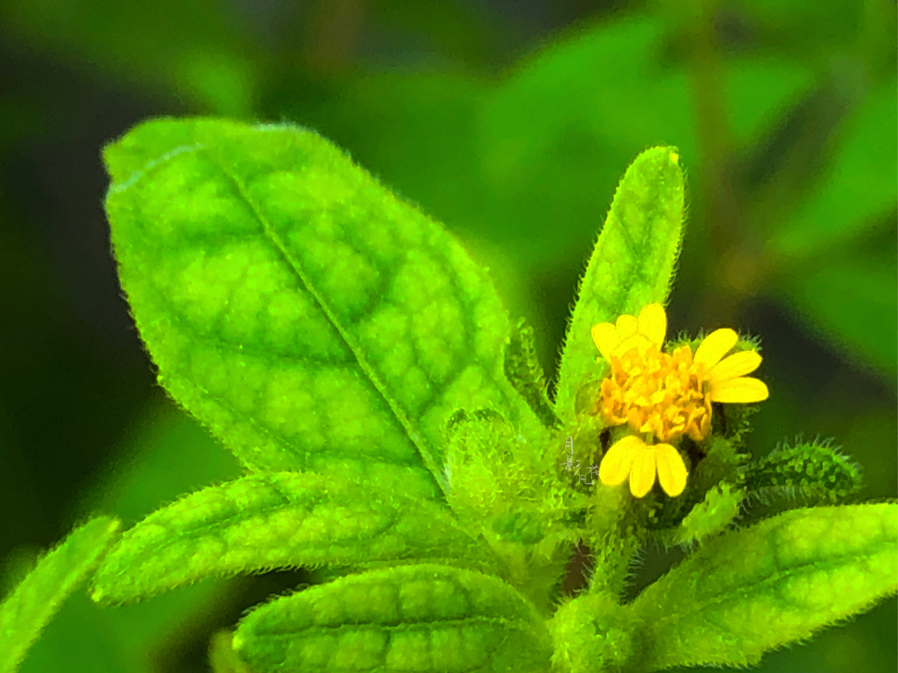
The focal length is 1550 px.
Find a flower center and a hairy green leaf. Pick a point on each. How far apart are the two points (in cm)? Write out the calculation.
Flower center: at (656, 394), depth ≈ 7.1 cm
Hairy green leaf: at (299, 295), depth ≈ 8.6 cm
Gap in the image plane ≈ 1.9 cm
Depth gap = 8.6 - 7.1 = 1.5 cm
Total distance = √(gap in the image plane² + depth gap²) = √(1.9² + 1.5²) = 2.4 cm
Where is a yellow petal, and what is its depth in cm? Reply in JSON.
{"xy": [740, 390], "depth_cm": 7.2}
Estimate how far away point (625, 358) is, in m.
0.074
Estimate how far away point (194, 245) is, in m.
0.085
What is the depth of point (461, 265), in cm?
8.7
